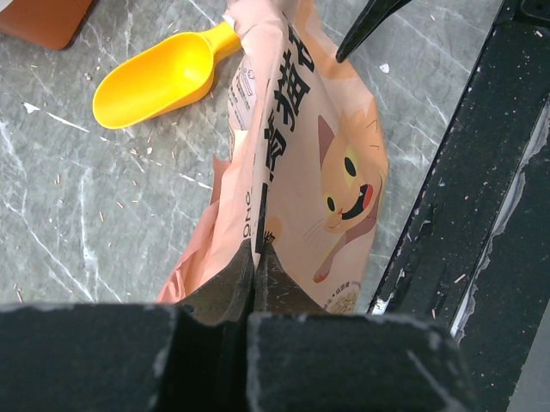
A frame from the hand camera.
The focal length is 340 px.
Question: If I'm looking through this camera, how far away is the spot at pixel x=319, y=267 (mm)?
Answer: about 191 mm

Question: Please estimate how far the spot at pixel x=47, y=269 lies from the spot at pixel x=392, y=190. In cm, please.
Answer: about 34.7 cm

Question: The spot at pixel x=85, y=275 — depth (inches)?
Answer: about 13.1 in

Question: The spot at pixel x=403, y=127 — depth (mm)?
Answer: about 304 mm

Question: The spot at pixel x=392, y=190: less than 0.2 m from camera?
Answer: nope

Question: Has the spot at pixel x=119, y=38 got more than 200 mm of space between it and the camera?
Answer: yep

